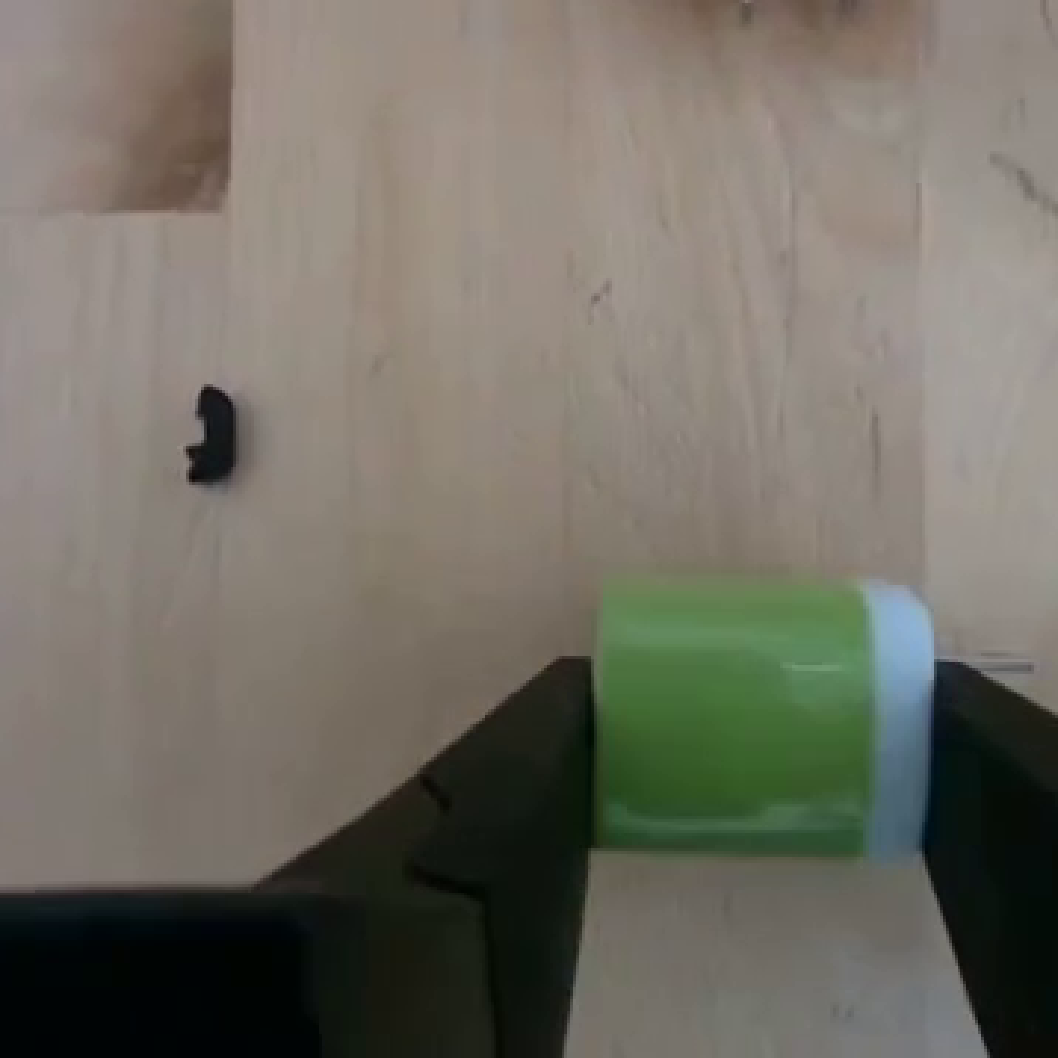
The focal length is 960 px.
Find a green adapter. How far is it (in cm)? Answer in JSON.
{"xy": [740, 713], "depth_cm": 9.4}
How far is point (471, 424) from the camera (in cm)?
12.9
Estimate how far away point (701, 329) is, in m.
0.128
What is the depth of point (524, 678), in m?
0.127
